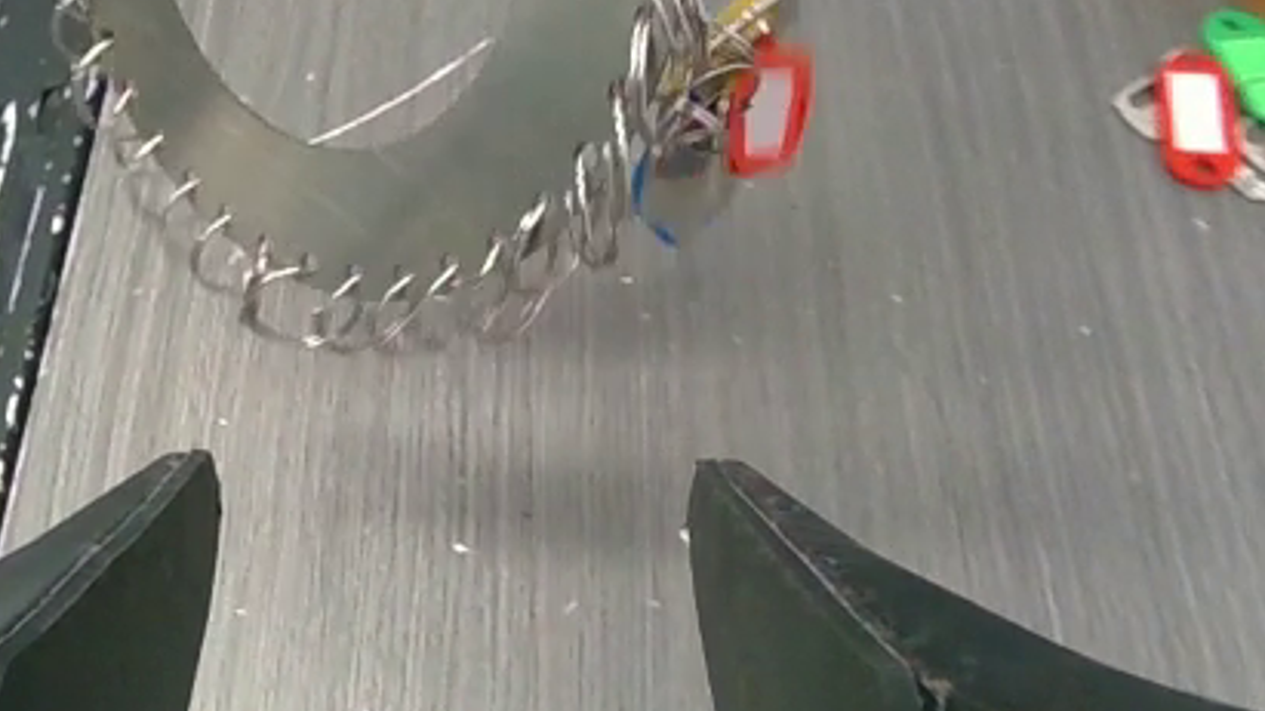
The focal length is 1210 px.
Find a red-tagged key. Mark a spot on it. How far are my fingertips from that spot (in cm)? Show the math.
Where the fingertips would meet: at (449, 485), depth ≈ 14.9 cm
Red-tagged key: at (1192, 87), depth ≈ 37.5 cm
Forward = object depth - fingertip depth = 37.5 - 14.9 = 22.6 cm
Right of the fingertips ≈ 22.9 cm
Down from the fingertips ≈ -9.7 cm
Distance = √(forward² + right² + down²) = √(22.6² + 22.9² + (-9.7)²) = 33.6 cm
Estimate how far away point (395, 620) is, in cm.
31.8
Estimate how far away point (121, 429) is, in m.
0.348
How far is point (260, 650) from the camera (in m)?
0.316
